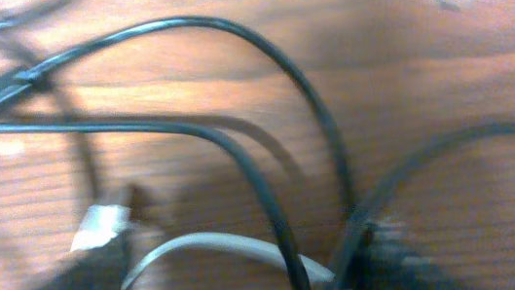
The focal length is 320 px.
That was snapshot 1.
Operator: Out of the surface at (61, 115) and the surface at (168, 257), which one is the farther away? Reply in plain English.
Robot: I'd go with the surface at (61, 115).
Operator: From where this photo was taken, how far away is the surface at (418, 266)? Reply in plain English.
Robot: Maybe 10.4 cm.
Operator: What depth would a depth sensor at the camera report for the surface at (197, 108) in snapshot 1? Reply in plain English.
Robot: It's 12.9 cm away.
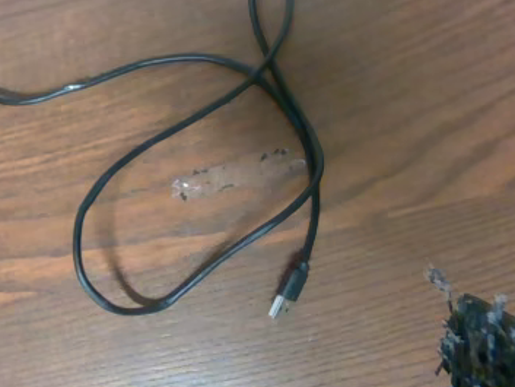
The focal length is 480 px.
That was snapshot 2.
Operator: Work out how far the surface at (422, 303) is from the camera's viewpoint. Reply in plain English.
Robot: Around 27.3 cm.
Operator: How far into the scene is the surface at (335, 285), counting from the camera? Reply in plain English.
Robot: The depth is 27.6 cm.
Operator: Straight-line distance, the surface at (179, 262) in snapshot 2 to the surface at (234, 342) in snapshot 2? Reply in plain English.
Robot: They're about 5.5 cm apart.
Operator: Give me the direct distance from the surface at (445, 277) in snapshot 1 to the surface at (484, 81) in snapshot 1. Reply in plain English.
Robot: roughly 7.2 cm
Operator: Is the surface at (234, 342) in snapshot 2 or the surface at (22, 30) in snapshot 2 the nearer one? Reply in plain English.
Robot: the surface at (234, 342) in snapshot 2
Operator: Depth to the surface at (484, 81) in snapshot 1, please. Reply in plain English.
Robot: The depth is 12.0 cm.
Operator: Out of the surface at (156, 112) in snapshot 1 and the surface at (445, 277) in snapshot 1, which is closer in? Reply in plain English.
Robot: Looks like the surface at (445, 277) in snapshot 1.
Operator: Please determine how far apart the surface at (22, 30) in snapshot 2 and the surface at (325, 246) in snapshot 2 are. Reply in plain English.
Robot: 25.3 cm
